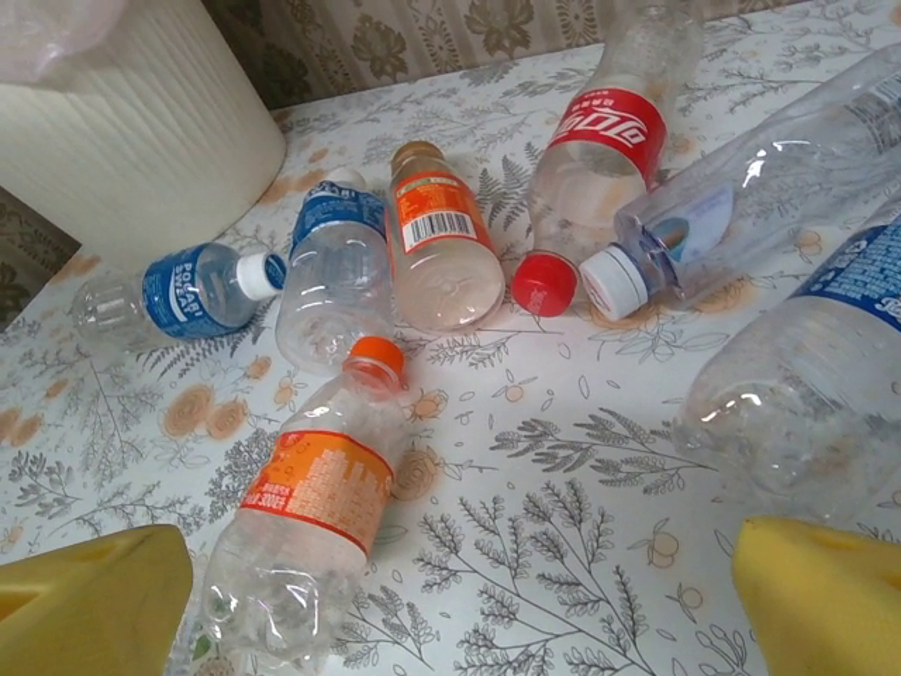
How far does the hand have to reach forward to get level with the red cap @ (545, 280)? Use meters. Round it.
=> 0.17 m.
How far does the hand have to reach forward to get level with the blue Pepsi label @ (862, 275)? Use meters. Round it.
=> 0.10 m.
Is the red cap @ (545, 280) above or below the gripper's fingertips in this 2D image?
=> Above.
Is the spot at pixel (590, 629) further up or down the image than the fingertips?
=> Down.
